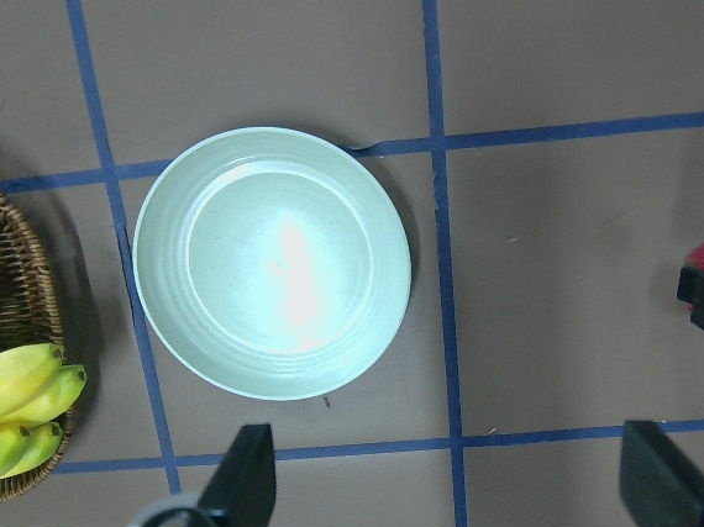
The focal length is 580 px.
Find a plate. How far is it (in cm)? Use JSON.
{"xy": [273, 268], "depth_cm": 42.7}
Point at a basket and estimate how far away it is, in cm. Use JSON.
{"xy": [29, 302], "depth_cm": 43.1}
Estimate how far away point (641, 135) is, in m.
0.402
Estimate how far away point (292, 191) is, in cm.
41.1
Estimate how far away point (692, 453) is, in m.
0.468
